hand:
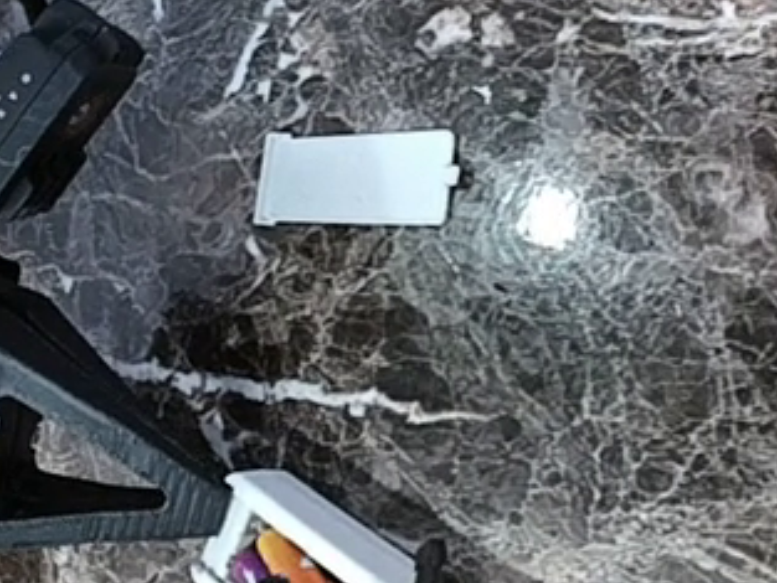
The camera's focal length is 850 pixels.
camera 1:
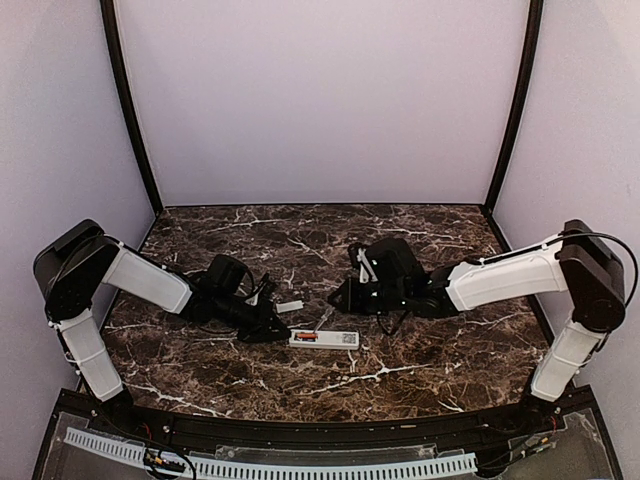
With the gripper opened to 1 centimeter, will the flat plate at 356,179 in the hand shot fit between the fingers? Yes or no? no
